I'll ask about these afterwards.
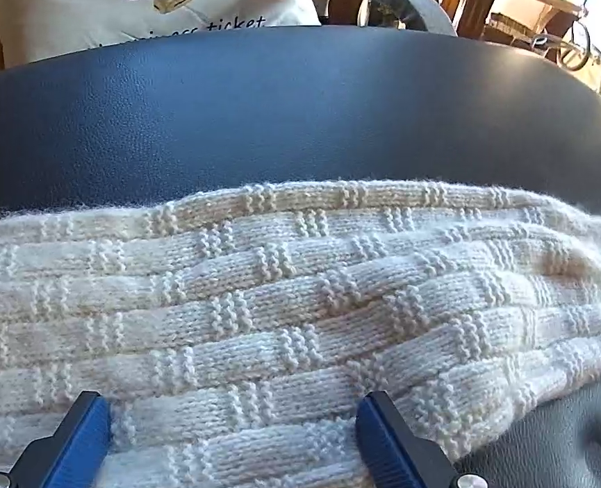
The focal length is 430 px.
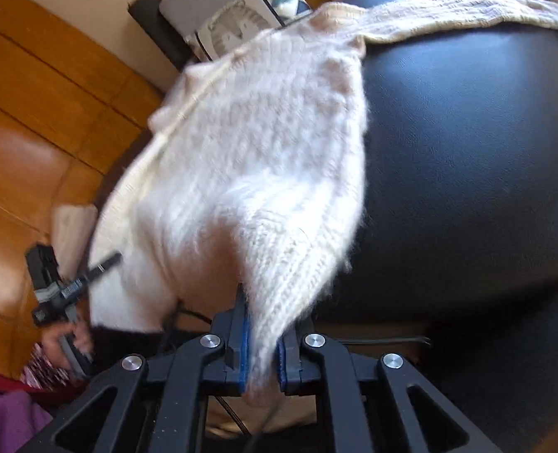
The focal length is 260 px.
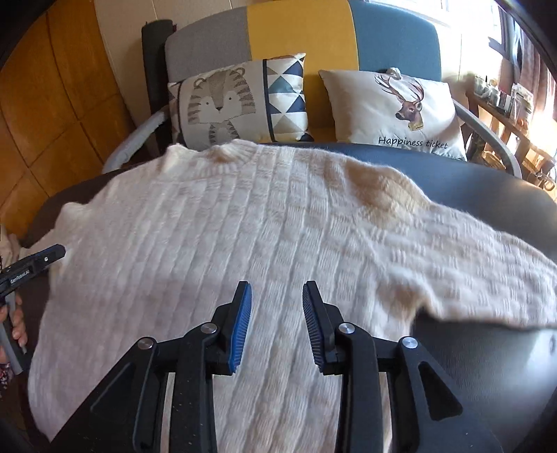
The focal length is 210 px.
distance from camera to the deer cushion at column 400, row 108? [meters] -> about 0.538 m
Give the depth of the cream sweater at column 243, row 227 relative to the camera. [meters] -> about 0.204 m
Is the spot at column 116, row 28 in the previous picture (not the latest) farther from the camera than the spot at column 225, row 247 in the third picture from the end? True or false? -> true
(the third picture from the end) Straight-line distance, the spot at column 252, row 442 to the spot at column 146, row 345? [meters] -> about 0.045 m
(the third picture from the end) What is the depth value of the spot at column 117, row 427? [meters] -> about 0.107 m
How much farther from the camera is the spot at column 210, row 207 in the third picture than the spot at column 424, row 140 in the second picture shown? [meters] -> 0.076 m
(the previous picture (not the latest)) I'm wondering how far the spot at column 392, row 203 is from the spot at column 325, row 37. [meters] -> about 0.273 m
